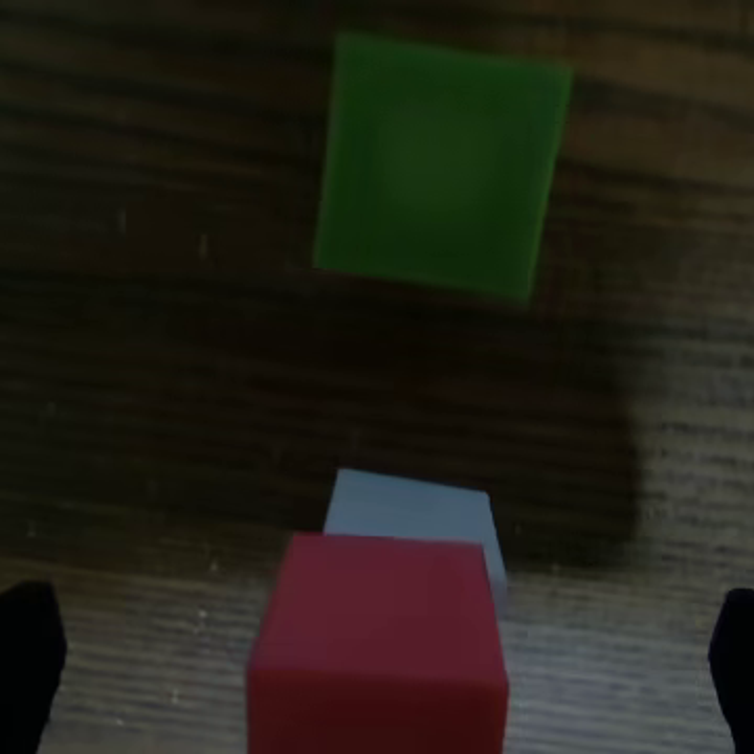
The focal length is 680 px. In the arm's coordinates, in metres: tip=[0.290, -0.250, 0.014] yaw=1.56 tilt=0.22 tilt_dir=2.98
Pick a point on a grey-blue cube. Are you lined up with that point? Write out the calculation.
Grey-blue cube: at (415, 514)
Where the gripper would land: (384, 550)
Offset right in the image ≈ 0.006 m
Offset up in the image ≈ 0.010 m
Image right, in the arm's axes = (cos(yaw), sin(yaw)) = (cos(1.56), sin(1.56)) = (0.011, 1.000)
Image up, in the arm's axes = (-sin(yaw), cos(yaw)) = (-1.000, 0.011)
Move = offset right × image right + offset up × image up = 0.006 × (0.011, 1.000) + 0.010 × (-1.000, 0.011) = (-0.010, 0.006) m
New position = tip + move = (0.290, -0.250) + (-0.010, 0.006) = (0.280, -0.244) m
Length of the move = √((-0.010)² + 0.006²) = 0.012 m
Lined up (within 0.02 m)? 0.012 < 0.02, so yes
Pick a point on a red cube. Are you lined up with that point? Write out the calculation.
Red cube: at (378, 671)
Where the gripper would land: (384, 550)
Offset right in the image ≈ 0.001 m
Offset up in the image ≈ 0.015 m (measured in the arm's xy plane; from this camera angle, the point appears below the landing spot)
Image right, in the arm's axes = (cos(yaw), sin(yaw)) = (cos(1.56), sin(1.56)) = (0.011, 1.000)
Image up, in the arm's axes = (-sin(yaw), cos(yaw)) = (-1.000, 0.011)
Move = offset right × image right + offset up × image up = 0.001 × (0.011, 1.000) + 0.015 × (-1.000, 0.011) = (-0.015, 0.001) m
New position = tip + move = (0.290, -0.250) + (-0.015, 0.001) = (0.275, -0.249) m
Length of the move = √((-0.015)² + 0.001²) = 0.015 m
Lined up (within 0.02 m)? 0.015 < 0.02, so yes
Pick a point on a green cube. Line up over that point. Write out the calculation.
Green cube: at (442, 162)
Where the gripper would land: (384, 550)
Offset right in the image ≈ 0.007 m
Offset up in the image ≈ 0.063 m
Image right, in the arm's axes = (cos(yaw), sin(yaw)) = (cos(1.56), sin(1.56)) = (0.011, 1.000)
Image up, in the arm's axes = (-sin(yaw), cos(yaw)) = (-1.000, 0.011)
Move = offset right × image right + offset up × image up = 0.007 × (0.011, 1.000) + 0.063 × (-1.000, 0.011) = (-0.063, 0.008) m
New position = tip + move = (0.290, -0.250) + (-0.063, 0.008) = (0.227, -0.242) m
Length of the move = √((-0.063)² + 0.008²) = 0.064 m
Lined up before moving (within 0.02 m)? 0.064 ≥ 0.02, so no
